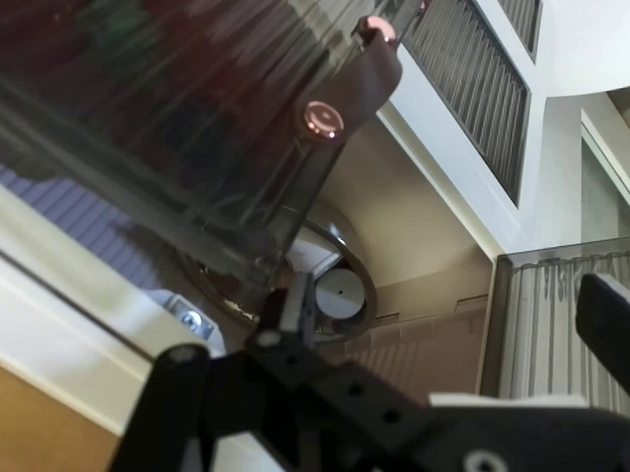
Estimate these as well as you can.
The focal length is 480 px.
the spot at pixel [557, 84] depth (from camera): 80.6 centimeters
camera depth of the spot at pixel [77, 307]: 15.3 centimeters
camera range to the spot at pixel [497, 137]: 43.9 centimeters
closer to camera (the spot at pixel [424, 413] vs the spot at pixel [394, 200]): The spot at pixel [424, 413]
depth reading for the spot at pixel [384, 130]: 36.2 centimeters
